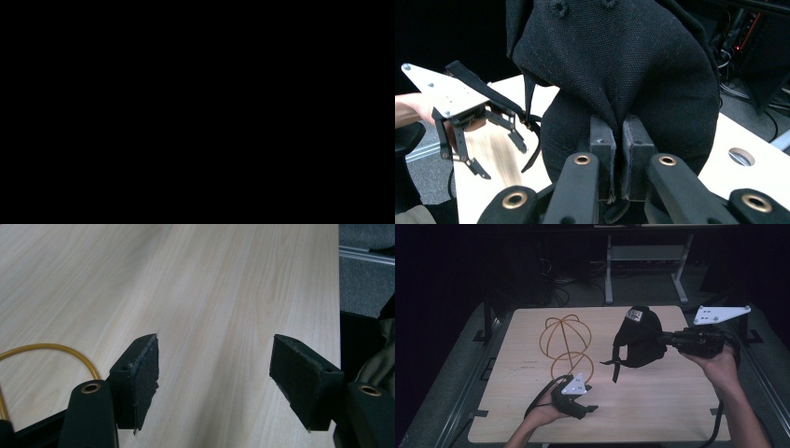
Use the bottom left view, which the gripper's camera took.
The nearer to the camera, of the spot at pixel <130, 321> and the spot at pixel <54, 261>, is the spot at pixel <130, 321>.
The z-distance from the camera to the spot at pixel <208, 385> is 7.0 inches.
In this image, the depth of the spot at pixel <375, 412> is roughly 2.2 inches.
